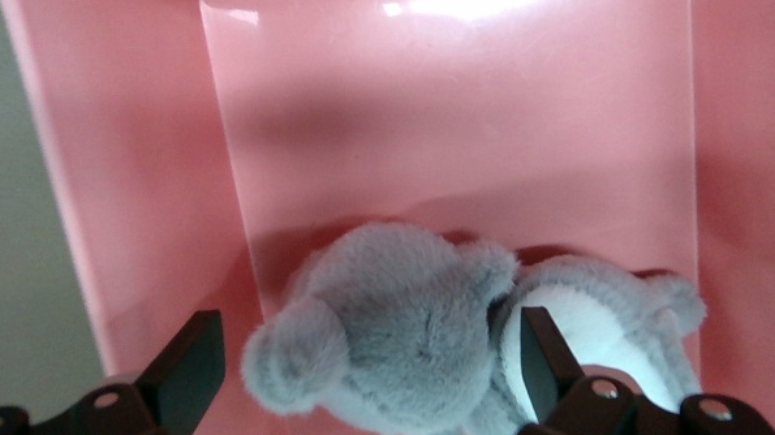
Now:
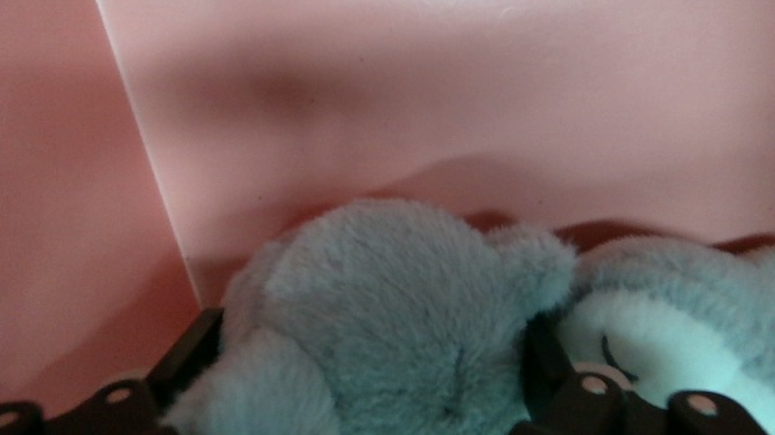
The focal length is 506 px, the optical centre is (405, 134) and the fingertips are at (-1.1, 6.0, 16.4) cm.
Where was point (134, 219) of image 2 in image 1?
[223, 218]
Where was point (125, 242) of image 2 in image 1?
[217, 234]
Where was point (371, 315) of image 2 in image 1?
[371, 288]
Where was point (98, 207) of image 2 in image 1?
[205, 208]
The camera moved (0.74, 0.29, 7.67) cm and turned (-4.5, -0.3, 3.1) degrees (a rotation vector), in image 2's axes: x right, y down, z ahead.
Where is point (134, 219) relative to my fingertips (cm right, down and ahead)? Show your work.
In image 1: (223, 218)
Lens distortion: small
With the camera's turn undone = (223, 218) rotated by (4.5, 0.3, -3.1) degrees = (232, 187)
Parallax in x = 232 - 134 = 98 px
Pixels from centre = 232 - 405 = -173 px
Depth = (focal length * move right - pixels from centre * move ahead) / parallax = (506 * 0.74 - (-173) * 7.67) / 98 = (374.44 - (-1326.91)) / 98 = 1701.35 / 98 = 17.4 cm
Right of the camera = (x - centre x) * depth / focal length = (134 - 405) * 17.4 / 506 = -9.3 cm
Down from the camera = (y - centre y) * depth / focal length = (219 - 134) * 17.4 / 506 = 2.9 cm
Offset = (right, down, depth) - fingertips = (-9.3, 2.9, 17.4) - (-1.1, 6.0, 16.4) = (-8.2, -3.1, 1.0) cm
Would the fingertips close on that exact spot? no
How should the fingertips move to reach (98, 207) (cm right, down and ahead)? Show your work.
In image 1: (205, 208)
Lens distortion: small
With the camera's turn undone = (205, 208) rotated by (4.5, 0.3, -3.1) degrees = (213, 178)
Parallax in x = 213 - 98 = 115 px
Pixels from centre = 213 - 405 = -192 px
Depth = (focal length * move right - pixels from centre * move ahead) / parallax = (506 * 0.74 - (-192) * 7.67) / 115 = (374.44 - (-1472.64)) / 115 = 1847.08 / 115 = 16.1 cm
Right of the camera = (x - centre x) * depth / focal length = (98 - 405) * 16.1 / 506 = -9.8 cm
Down from the camera = (y - centre y) * depth / focal length = (207 - 134) * 16.1 / 506 = 2.3 cm
Offset = (right, down, depth) - fingertips = (-9.8, 2.3, 16.1) - (-1.1, 6.0, 16.4) = (-8.7, -3.7, -0.3) cm
Would the fingertips close on that exact spot? no
